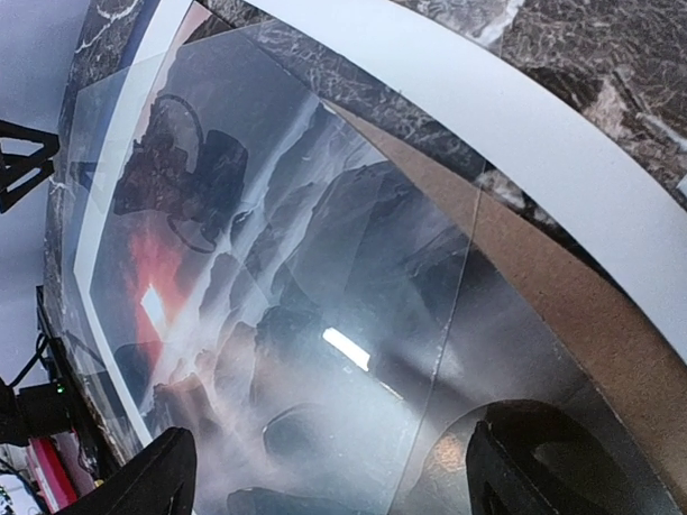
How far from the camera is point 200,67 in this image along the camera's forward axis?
0.163 metres

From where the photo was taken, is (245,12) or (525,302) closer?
(525,302)

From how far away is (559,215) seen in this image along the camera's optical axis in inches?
3.25

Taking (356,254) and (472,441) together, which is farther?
(356,254)

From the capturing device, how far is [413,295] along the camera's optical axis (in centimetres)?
10.7

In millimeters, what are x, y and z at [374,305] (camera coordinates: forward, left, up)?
(114, -9, -14)

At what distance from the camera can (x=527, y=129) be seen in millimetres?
86

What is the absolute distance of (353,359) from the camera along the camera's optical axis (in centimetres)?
12.0

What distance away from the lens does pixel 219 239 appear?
0.157 meters

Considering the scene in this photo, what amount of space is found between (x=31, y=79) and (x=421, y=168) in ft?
1.691

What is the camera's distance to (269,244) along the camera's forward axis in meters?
0.138

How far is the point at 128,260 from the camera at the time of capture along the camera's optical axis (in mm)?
215

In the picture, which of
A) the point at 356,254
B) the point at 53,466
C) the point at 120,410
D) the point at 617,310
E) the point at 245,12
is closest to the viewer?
the point at 617,310

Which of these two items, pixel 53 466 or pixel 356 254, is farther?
pixel 53 466

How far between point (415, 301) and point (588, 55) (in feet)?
0.270

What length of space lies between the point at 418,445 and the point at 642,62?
124 millimetres

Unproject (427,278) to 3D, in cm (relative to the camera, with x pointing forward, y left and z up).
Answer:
(10.4, -2.3, -0.6)

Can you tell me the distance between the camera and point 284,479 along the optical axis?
143 mm

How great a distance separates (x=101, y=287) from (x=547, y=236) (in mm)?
286

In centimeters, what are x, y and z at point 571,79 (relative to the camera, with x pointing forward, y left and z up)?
(7.8, -5.8, 4.5)

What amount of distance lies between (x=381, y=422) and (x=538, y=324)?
2.28 inches

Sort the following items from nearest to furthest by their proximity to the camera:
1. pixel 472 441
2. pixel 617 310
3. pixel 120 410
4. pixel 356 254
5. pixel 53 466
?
1. pixel 617 310
2. pixel 472 441
3. pixel 356 254
4. pixel 120 410
5. pixel 53 466

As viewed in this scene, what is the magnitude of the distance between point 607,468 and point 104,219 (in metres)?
0.306
